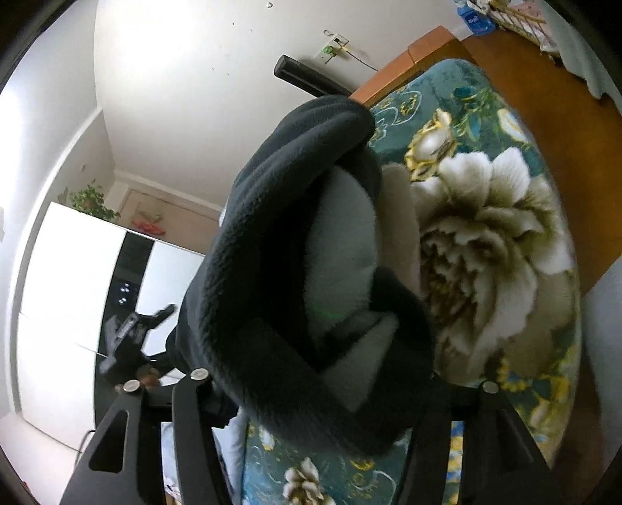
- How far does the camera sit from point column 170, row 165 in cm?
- 209.6 cm.
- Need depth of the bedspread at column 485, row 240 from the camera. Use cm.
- 17.0 cm.
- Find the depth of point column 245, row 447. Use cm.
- 47.0 cm.
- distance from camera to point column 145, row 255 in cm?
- 161.7 cm.
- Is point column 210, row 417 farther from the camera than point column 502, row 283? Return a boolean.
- False
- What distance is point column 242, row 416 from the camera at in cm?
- 49.7 cm.
